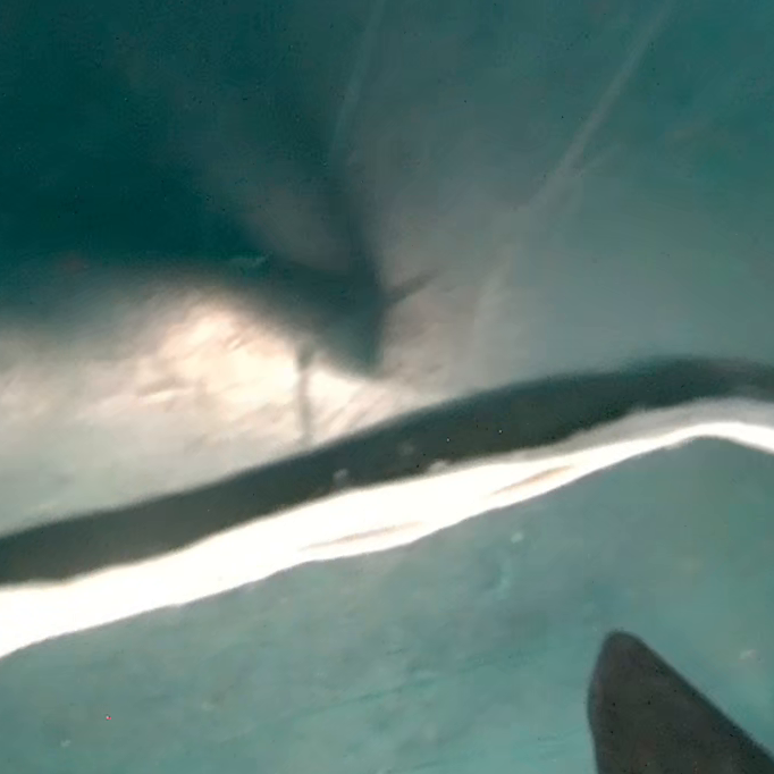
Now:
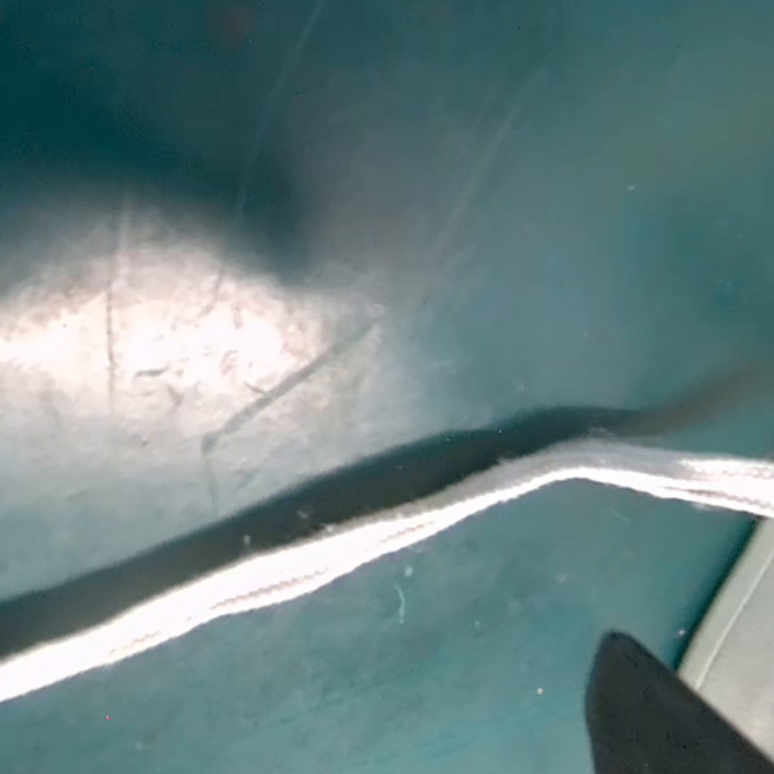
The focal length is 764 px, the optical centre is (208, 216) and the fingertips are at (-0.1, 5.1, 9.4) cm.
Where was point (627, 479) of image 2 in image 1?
out of view
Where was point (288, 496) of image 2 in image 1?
[391, 427]
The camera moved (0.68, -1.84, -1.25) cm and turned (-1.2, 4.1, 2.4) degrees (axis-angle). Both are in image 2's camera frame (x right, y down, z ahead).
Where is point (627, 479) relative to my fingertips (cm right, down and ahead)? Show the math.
Match in image 1: out of view, so can't triangulate
Estimated depth ≈ 14.7 cm
Right of the camera ≈ 8.1 cm
Down from the camera ≈ 4.7 cm
From the fingertips = (right, down, depth) - fingertips = (8.1, 4.7, 14.7) - (-0.1, 5.1, 9.4) = (8.2, -0.4, 5.3) cm
Is that point where the fingertips would close? no
